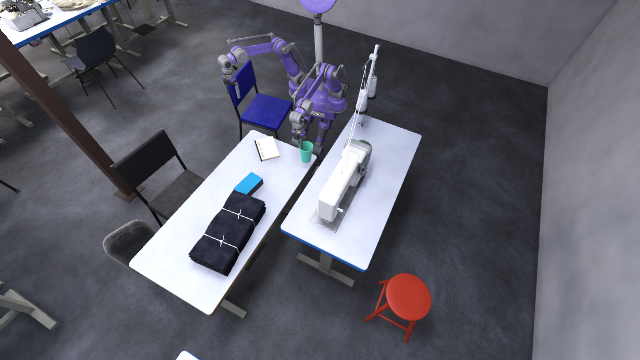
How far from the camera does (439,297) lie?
2301mm

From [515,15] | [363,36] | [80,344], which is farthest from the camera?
[363,36]

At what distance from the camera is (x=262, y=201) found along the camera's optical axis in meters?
1.740

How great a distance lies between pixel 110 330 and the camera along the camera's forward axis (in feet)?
6.825

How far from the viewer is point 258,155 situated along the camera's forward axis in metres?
2.090

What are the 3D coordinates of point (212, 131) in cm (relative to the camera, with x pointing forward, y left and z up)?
(325.0, 120.0, 54.1)

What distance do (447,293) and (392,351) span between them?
642 mm

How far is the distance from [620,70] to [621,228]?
1603 mm

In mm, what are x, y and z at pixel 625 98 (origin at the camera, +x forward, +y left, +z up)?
(2287, -2398, 640)

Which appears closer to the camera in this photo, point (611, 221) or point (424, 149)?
point (611, 221)

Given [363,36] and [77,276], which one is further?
[363,36]

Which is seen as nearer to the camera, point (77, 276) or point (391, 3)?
point (77, 276)

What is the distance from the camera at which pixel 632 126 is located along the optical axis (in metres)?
2.081

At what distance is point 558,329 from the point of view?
1.953 metres

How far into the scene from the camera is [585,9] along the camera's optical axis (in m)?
3.243

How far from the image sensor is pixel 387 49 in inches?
171.92

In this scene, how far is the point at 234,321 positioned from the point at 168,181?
1.502 meters

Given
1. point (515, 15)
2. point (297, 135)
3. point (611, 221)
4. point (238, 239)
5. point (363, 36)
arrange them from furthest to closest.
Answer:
1. point (363, 36)
2. point (515, 15)
3. point (611, 221)
4. point (297, 135)
5. point (238, 239)

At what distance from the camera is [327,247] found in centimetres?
170.4

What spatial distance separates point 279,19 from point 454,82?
9.596 ft

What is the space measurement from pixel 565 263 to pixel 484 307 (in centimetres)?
66.5

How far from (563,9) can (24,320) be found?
5861 millimetres

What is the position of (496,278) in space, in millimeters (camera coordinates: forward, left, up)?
(2407, -1458, -814)
